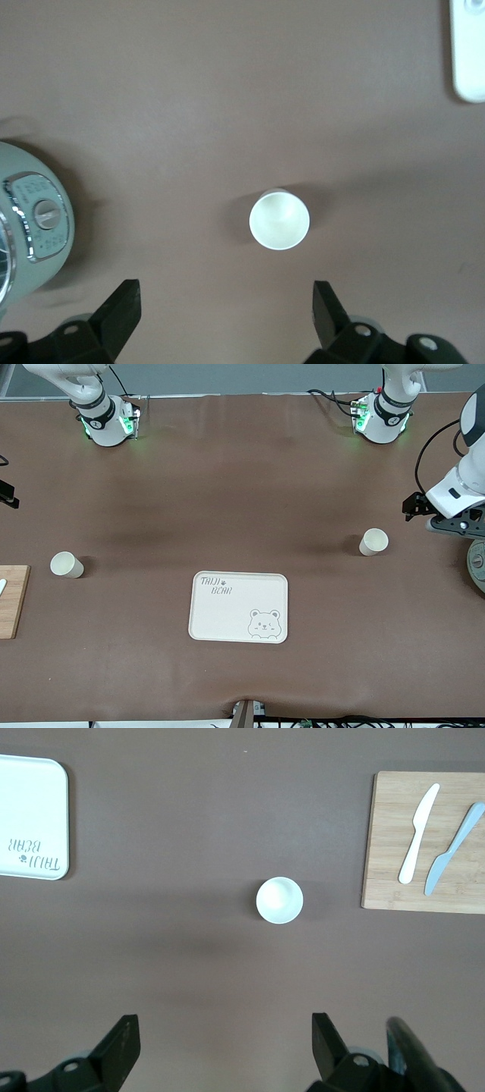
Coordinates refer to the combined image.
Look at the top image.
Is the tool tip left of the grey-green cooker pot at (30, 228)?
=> no
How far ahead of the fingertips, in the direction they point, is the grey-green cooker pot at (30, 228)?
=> 8.0 inches
